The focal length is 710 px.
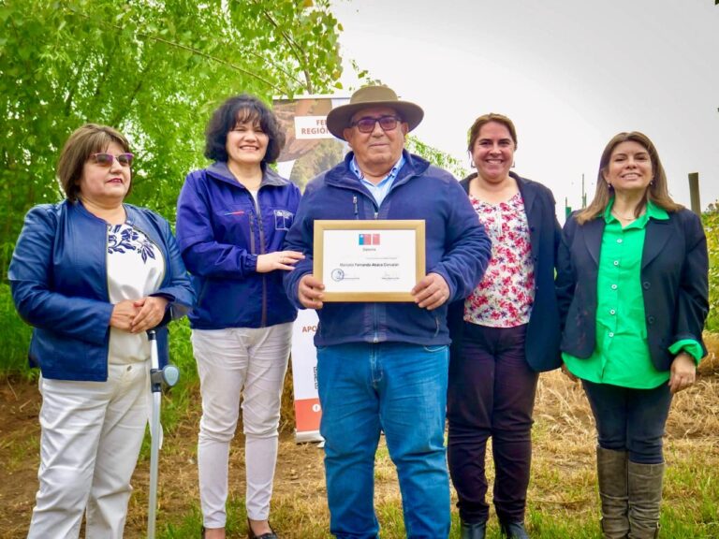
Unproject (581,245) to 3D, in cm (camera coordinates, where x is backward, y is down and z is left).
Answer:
(-356, -12, -112)

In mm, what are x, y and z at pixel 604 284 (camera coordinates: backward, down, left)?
(-3465, 71, -1200)

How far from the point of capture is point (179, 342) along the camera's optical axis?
6.79 metres

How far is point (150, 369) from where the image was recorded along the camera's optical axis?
10.5 feet

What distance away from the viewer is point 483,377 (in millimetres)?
3639

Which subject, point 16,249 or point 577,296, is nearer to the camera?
point 16,249

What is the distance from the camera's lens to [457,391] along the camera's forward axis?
3699 millimetres

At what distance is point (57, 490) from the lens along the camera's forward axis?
295cm

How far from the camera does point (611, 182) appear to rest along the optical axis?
11.6 feet

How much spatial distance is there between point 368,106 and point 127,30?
2890 mm

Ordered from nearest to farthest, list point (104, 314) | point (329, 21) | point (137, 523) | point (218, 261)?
point (104, 314) < point (218, 261) < point (137, 523) < point (329, 21)

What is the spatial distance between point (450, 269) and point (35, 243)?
1762 mm

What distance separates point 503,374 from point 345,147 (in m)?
2.91

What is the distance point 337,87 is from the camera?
6.05 m

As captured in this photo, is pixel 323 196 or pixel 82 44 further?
pixel 82 44

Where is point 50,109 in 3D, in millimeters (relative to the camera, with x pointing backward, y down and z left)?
(-6293, -1421, 2755)

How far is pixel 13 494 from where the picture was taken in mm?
4855

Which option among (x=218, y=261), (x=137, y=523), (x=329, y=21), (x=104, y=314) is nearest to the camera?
(x=104, y=314)

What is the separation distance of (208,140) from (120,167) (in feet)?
2.56

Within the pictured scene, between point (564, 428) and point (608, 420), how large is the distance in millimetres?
2947

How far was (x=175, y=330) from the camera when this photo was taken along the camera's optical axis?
6.97 m

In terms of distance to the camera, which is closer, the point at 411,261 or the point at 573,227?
the point at 411,261

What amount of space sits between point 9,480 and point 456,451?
11.1 feet
